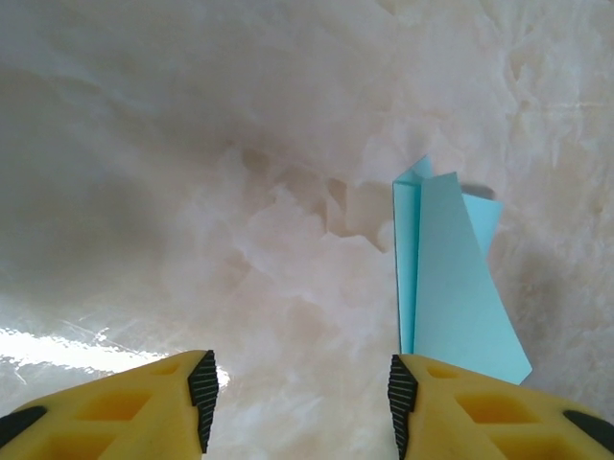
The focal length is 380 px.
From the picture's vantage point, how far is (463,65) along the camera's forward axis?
6.46 inches

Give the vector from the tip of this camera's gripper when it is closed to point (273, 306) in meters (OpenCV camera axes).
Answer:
(-0.011, -0.006, 0.052)

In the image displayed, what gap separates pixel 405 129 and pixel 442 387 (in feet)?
0.371

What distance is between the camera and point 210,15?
0.108m

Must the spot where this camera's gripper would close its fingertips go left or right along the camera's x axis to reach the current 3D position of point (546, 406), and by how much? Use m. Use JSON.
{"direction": "right", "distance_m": 0.042}

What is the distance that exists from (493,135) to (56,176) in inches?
7.34

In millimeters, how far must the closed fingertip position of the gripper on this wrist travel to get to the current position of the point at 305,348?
68

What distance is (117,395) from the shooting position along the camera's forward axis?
71 millimetres

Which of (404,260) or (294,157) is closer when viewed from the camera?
(294,157)

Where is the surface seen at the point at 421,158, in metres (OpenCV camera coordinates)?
(0.053, -0.033, 0.166)

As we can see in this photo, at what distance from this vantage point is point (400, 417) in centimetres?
8.6

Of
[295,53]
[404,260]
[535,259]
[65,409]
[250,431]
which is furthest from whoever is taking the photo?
[535,259]

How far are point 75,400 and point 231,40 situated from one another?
0.332 ft

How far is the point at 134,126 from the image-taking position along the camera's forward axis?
10.6 centimetres

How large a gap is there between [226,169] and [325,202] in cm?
4.2

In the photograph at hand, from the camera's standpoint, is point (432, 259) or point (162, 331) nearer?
point (162, 331)

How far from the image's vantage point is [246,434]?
15.6 cm

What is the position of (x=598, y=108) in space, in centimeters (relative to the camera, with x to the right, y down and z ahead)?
(18.5, -7.8, 23.2)

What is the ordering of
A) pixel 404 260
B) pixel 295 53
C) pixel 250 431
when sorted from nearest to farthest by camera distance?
pixel 295 53, pixel 250 431, pixel 404 260

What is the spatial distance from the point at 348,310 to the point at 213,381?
8.6 cm

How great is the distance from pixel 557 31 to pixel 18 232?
24.9 cm

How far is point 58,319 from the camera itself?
0.109 metres

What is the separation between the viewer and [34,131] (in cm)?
9.4

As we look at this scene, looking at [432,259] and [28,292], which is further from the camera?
[432,259]

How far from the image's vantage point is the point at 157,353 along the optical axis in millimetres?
127

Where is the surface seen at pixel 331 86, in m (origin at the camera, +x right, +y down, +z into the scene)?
(0.011, -0.052, 0.134)

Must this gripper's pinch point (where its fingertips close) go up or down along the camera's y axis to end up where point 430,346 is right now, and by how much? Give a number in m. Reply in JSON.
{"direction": "down", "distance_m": 0.022}
